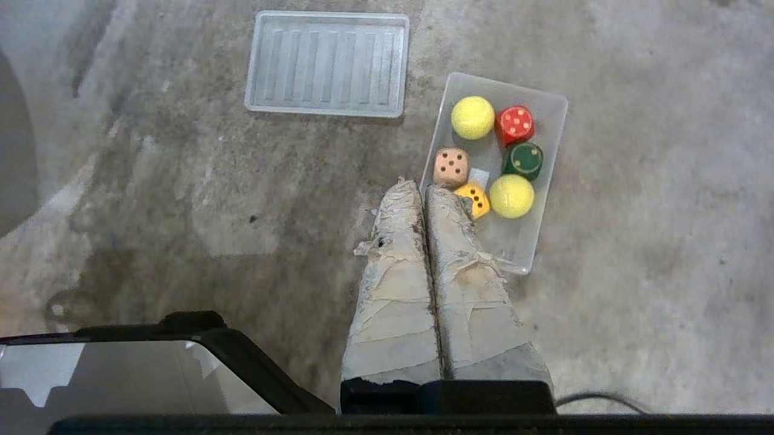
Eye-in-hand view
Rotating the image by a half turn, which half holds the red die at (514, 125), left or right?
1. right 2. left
2
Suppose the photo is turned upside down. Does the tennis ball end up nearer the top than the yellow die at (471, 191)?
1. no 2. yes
1
